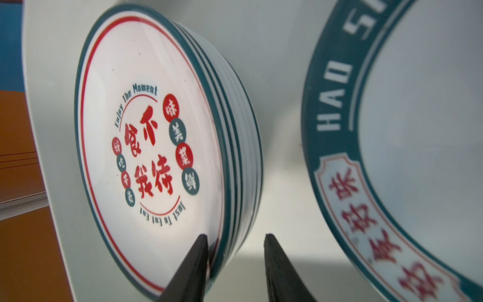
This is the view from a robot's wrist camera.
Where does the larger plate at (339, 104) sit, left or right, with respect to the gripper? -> Right.
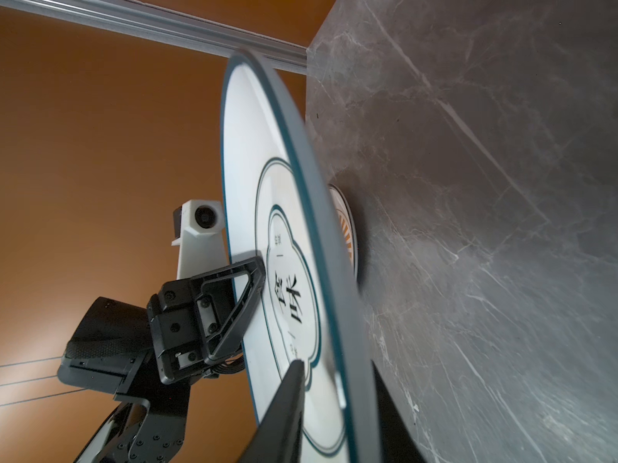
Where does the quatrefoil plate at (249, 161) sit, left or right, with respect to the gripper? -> Left.
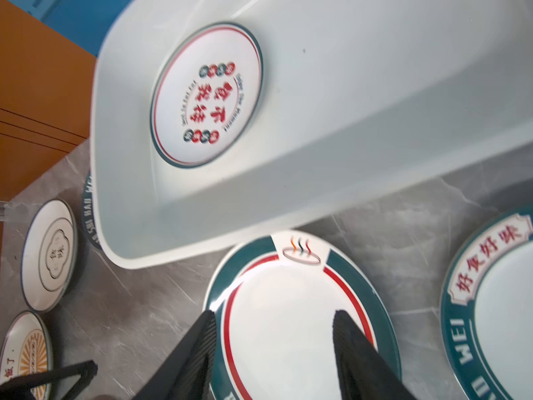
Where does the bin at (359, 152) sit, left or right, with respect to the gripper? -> Right.
